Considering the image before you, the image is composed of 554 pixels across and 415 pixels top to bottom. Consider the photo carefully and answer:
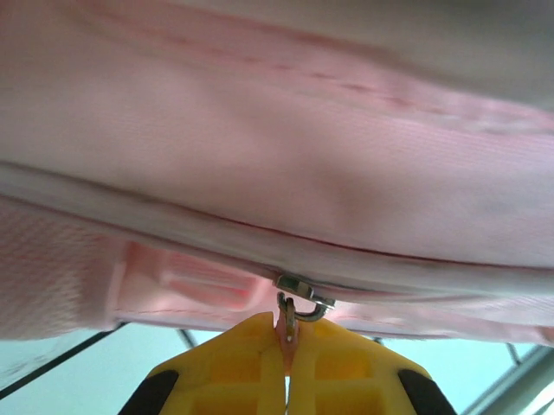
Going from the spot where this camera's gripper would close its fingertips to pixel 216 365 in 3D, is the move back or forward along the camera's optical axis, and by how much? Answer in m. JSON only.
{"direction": "back", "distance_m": 0.023}

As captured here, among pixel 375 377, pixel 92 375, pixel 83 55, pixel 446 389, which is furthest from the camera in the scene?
pixel 446 389

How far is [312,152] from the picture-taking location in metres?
0.104

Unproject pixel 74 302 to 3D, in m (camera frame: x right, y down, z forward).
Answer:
(-0.066, 0.030, 0.111)

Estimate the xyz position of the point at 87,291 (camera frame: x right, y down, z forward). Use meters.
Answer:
(-0.062, 0.027, 0.112)

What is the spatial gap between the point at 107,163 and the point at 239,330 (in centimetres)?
6.1

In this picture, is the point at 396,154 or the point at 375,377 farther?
the point at 396,154

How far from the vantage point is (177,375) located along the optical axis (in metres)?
0.062

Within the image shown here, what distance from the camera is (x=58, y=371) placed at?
167 millimetres

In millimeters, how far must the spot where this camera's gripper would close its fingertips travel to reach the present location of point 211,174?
49

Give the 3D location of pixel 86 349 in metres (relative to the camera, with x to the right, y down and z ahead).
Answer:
(-0.095, 0.071, 0.170)

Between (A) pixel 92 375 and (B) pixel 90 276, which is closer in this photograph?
(B) pixel 90 276

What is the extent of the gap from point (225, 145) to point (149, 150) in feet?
0.072

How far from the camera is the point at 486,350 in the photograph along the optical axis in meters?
0.262

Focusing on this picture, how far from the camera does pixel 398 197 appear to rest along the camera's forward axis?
0.347ft

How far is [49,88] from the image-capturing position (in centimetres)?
9.5

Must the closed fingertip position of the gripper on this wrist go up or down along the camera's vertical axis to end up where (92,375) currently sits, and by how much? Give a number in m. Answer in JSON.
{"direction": "down", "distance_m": 0.050}

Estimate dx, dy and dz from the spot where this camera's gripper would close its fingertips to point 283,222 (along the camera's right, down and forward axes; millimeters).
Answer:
(1, -30, 8)

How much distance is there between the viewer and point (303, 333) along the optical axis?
3.16 inches

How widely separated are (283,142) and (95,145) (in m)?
0.054

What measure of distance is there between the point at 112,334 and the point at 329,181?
141 mm

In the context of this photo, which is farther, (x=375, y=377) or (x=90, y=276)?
(x=90, y=276)

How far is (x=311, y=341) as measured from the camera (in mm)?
75

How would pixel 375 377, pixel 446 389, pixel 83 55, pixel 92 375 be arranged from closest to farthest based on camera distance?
pixel 375 377 < pixel 83 55 < pixel 92 375 < pixel 446 389

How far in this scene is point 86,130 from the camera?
97mm

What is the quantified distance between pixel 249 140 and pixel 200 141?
0.047ft

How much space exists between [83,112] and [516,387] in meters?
0.349
